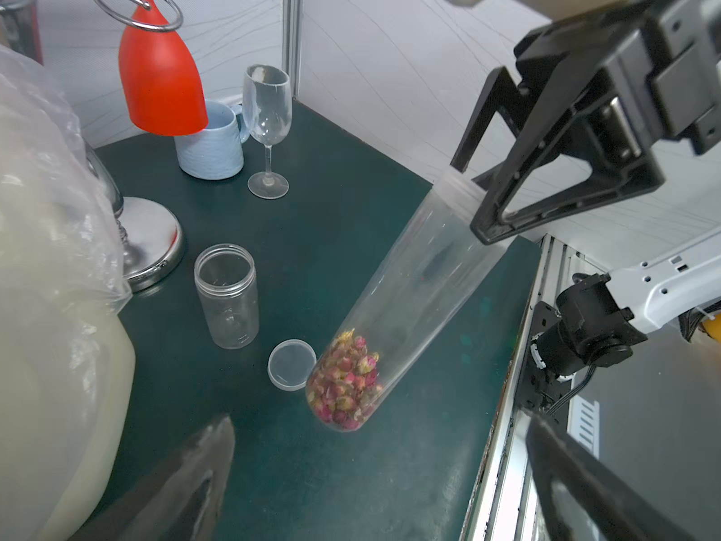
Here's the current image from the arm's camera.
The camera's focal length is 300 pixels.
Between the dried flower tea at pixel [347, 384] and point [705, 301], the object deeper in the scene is point [705, 301].
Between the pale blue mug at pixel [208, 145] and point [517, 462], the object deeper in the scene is the pale blue mug at pixel [208, 145].
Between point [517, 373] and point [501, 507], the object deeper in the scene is point [517, 373].
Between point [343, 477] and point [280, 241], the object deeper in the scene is point [280, 241].
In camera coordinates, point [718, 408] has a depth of 0.465 m.
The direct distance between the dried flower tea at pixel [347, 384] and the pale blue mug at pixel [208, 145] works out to 0.435 m.
